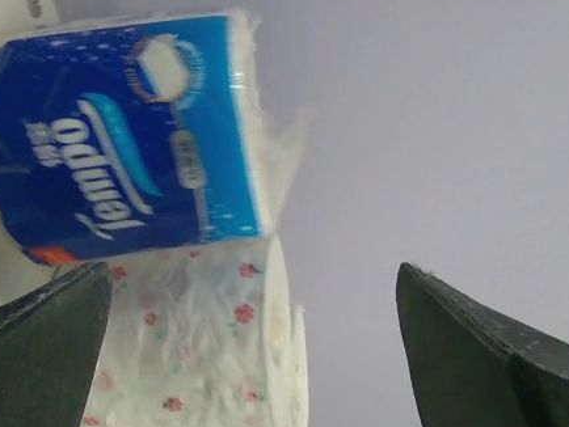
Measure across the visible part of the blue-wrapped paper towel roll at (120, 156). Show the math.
Physical size ≈ 9.9 cm
Opposite edges: (102, 21), (134, 251)
Size in pixels = √((134 − 102)² + (251 − 21)²) = 232 px
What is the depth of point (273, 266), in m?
0.266
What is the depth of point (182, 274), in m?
0.256
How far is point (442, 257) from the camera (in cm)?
44.5
